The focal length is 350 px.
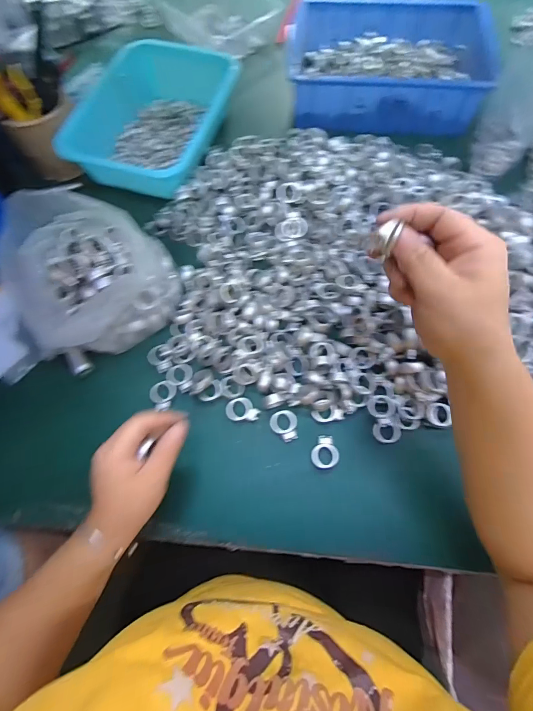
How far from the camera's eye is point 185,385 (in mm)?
415

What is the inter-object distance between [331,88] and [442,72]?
19.8 cm

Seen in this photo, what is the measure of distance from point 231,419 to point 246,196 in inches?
12.59

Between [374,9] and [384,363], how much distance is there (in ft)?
1.99

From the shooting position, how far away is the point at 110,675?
19.8 centimetres

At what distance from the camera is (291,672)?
0.24 metres

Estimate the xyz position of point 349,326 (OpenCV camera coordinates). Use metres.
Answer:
(0.099, -0.034, 0.423)

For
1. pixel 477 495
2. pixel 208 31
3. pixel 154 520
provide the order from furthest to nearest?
pixel 208 31, pixel 154 520, pixel 477 495

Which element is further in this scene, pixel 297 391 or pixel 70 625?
pixel 297 391

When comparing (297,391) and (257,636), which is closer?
(257,636)

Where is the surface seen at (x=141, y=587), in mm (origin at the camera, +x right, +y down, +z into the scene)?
(-164, 302, 461)

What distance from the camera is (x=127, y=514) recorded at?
0.989ft

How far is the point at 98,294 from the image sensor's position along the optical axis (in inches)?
15.72

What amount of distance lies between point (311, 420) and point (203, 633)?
8.53 inches

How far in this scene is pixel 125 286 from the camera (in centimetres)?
39.5

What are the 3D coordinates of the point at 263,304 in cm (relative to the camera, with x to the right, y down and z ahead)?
(-0.3, -6.1, 42.2)

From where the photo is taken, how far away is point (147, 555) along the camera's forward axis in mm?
473

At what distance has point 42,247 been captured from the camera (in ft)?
1.33

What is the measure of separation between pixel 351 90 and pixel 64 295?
19.55 inches

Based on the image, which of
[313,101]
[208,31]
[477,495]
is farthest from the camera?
[208,31]

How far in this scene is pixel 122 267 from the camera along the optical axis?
398mm

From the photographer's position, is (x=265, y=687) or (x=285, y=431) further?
(x=285, y=431)

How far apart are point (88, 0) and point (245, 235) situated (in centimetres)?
59.5
